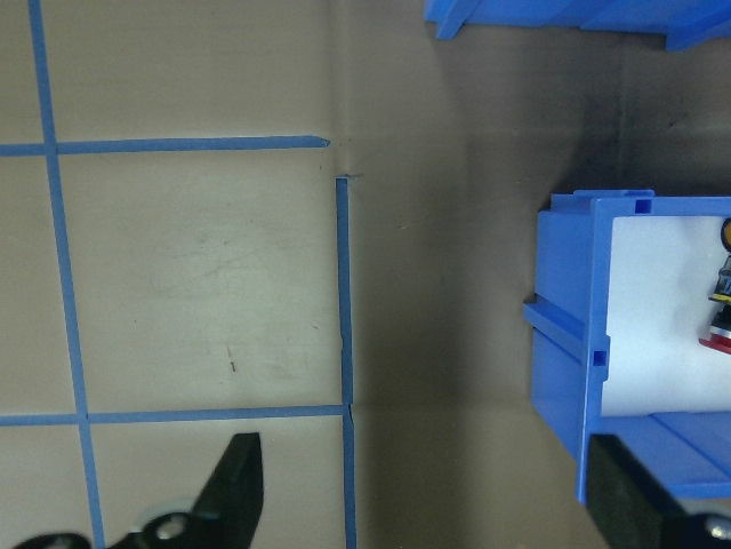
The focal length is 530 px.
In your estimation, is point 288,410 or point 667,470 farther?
point 288,410

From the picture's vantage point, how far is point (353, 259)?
1.515 ft

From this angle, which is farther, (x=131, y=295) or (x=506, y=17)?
(x=131, y=295)

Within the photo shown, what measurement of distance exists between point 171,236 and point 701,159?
1.513ft

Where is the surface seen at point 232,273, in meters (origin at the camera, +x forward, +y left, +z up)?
(0.462, 0.120, 0.001)

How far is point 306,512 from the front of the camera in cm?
50.1

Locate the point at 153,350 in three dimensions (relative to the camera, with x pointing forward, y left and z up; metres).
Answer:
(0.472, 0.193, -0.067)

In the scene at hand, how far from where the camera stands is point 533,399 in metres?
0.48

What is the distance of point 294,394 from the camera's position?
0.48 meters

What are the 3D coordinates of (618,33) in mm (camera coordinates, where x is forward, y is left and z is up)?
(436, -205, 199)

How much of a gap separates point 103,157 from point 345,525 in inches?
15.64

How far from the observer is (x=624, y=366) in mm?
469

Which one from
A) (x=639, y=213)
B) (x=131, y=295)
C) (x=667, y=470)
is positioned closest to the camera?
(x=639, y=213)

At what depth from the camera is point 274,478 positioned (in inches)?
19.48

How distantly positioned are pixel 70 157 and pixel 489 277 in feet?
1.22

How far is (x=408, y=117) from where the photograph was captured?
44.3 centimetres

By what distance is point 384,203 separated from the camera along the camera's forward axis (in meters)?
0.45

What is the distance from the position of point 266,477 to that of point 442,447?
0.17m

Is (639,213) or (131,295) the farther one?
(131,295)

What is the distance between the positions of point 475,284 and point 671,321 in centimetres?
17.6

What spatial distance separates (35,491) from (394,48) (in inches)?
20.26

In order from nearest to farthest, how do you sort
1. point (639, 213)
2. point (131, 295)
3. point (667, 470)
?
point (639, 213) → point (667, 470) → point (131, 295)

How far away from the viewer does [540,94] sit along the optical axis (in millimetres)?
443
